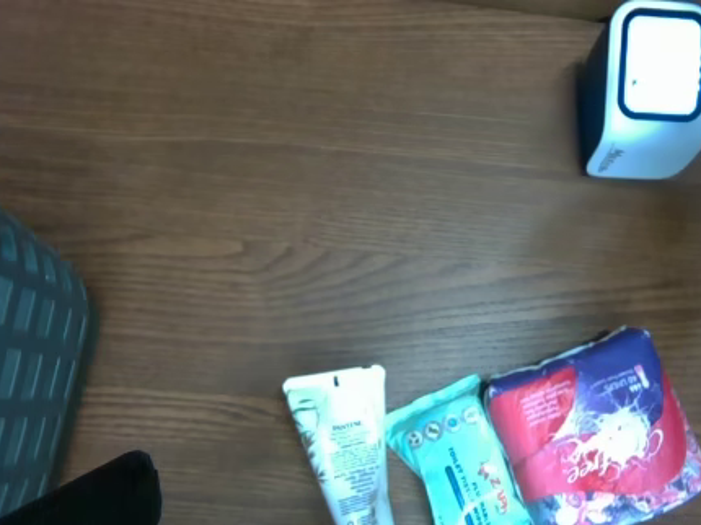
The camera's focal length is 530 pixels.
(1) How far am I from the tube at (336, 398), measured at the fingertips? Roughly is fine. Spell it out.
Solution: Thirty centimetres.
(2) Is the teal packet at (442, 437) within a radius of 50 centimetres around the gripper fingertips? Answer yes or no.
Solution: Yes.
